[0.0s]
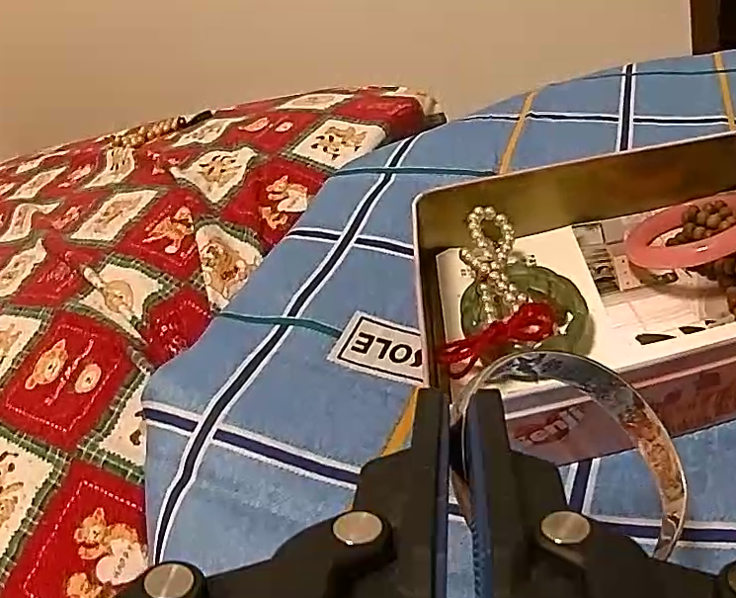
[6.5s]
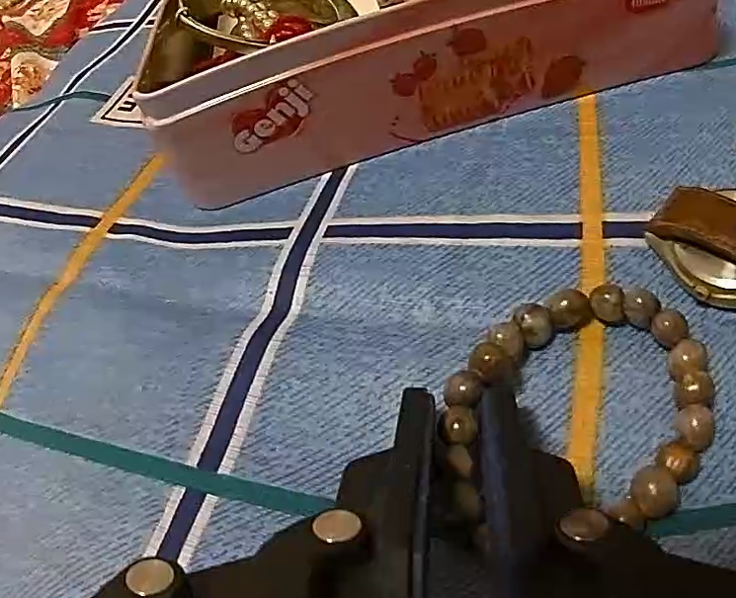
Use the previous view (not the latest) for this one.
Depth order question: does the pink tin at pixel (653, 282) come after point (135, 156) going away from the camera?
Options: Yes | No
No
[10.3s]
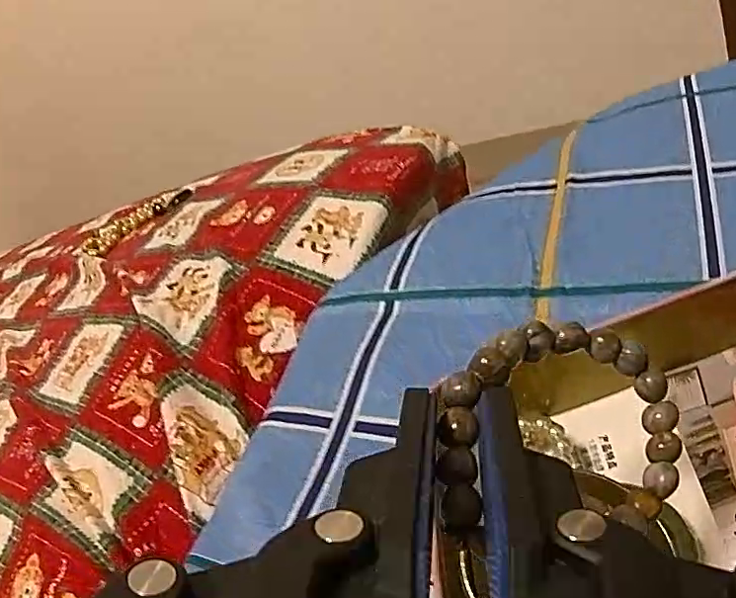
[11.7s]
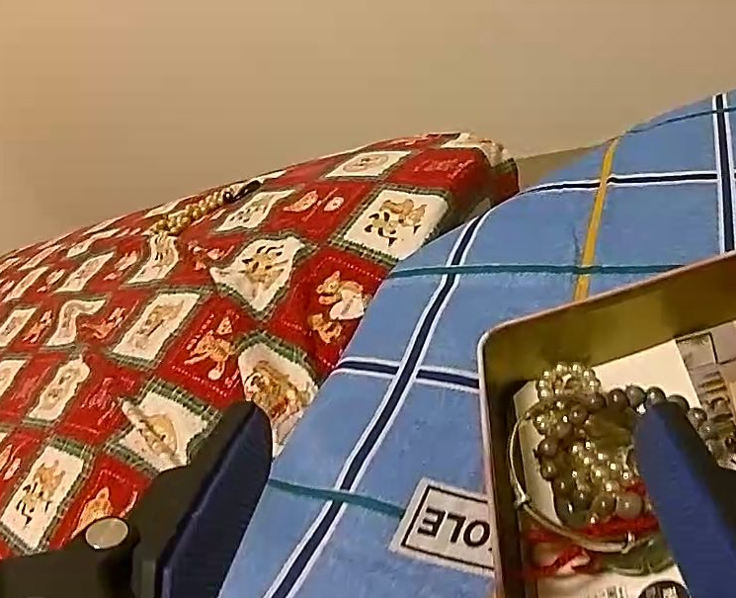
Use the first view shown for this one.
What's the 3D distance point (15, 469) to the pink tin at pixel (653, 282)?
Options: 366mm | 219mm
366mm
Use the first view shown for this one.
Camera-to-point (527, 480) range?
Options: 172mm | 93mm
93mm
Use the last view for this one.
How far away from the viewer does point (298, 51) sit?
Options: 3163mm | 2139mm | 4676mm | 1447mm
1447mm
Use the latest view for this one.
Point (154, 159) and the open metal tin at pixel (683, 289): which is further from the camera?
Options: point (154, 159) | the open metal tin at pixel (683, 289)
point (154, 159)
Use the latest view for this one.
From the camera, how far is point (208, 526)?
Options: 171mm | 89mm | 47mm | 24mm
89mm
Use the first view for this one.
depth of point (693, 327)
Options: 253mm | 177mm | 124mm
253mm
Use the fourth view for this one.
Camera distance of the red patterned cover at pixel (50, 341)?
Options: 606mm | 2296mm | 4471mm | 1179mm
606mm
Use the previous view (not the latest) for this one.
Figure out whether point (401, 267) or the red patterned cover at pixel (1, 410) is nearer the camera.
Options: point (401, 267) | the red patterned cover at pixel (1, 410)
point (401, 267)
